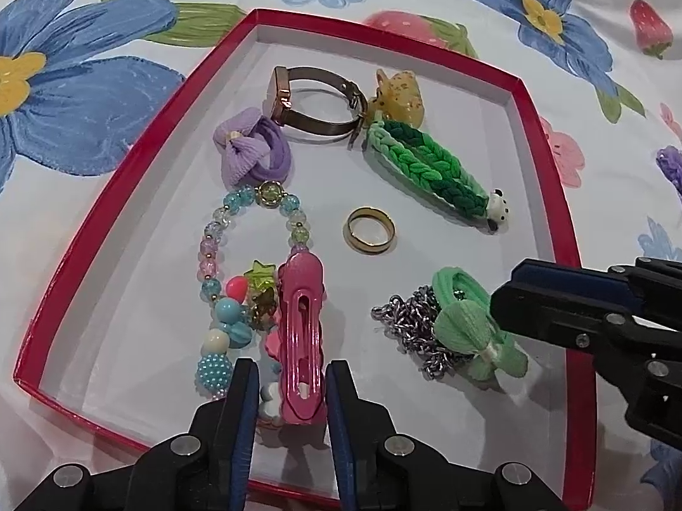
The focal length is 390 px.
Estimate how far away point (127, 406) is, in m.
0.126
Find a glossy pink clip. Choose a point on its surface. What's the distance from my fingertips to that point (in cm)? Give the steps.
Where the fingertips would meet: at (289, 375), depth ≈ 13.1 cm
Glossy pink clip: at (300, 275), depth ≈ 13.3 cm
Forward = object depth − fingertip depth = 13.3 − 13.1 = 0.2 cm
Right of the fingertips ≈ 0.3 cm
Down from the fingertips ≈ -3.4 cm
Total distance = √(forward² + right² + down²) = √(0.2² + 0.3² + (-3.4)²) = 3.4 cm
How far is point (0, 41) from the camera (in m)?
0.205
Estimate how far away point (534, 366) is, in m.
0.149
